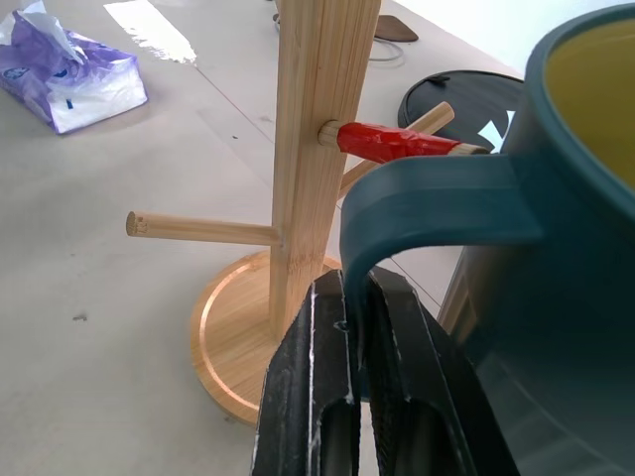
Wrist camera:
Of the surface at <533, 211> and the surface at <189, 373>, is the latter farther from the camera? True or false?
True
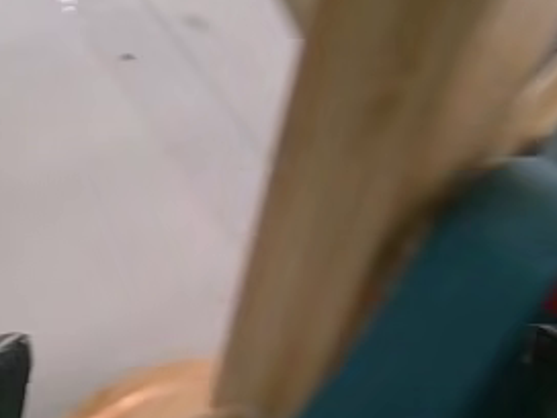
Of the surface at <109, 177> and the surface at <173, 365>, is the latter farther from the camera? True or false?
False
